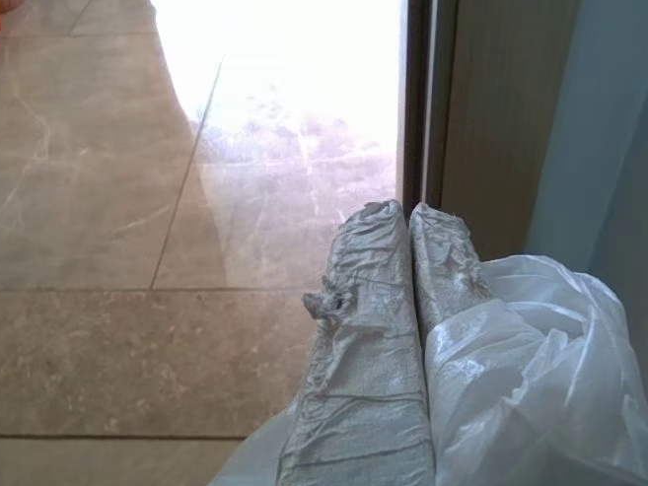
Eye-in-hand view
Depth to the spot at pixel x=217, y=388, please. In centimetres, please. 87.4 centimetres
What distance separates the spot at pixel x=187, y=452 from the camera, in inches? 31.9 inches
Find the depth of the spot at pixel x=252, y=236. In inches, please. 42.7 inches
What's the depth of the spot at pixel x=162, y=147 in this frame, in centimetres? 127.5 centimetres
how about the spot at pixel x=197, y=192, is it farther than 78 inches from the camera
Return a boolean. false
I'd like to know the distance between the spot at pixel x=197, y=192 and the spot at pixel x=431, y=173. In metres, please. 0.732 metres
